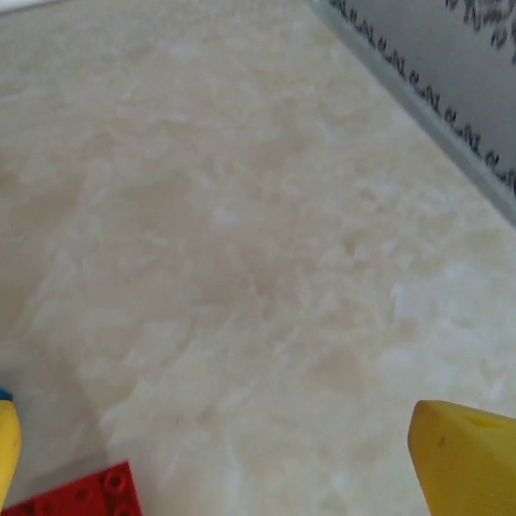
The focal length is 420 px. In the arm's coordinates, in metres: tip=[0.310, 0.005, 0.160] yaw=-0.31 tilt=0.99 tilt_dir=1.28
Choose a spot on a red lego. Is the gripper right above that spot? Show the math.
Red lego: pixel (79, 498)
Going straight down, the gripper lands at: (224, 475)
Offset right in the picture ~ -0.070 m
Offset up in the picture ~ -0.011 m
Picture right, in the arm's axes = (cos(yaw), sin(yaw)) = (cos(-0.31), sin(-0.31)) = (0.952, -0.305)
Picture up, in the arm's axes = (-sin(yaw), cos(yaw)) = (0.305, 0.952)
Move = offset right * picture right + offset up * picture up = -0.070 * (0.952, -0.305) + (-0.011) * (0.305, 0.952) = (-0.070, 0.011) m
Target = tip + move = (0.310, 0.005) + (-0.070, 0.011) = (0.240, 0.016) m
Distance to move = sqrt((-0.070)**2 + 0.011**2) = 0.071 m
Lined up (within 0.02 m)? 0.071 >= 0.02, so no
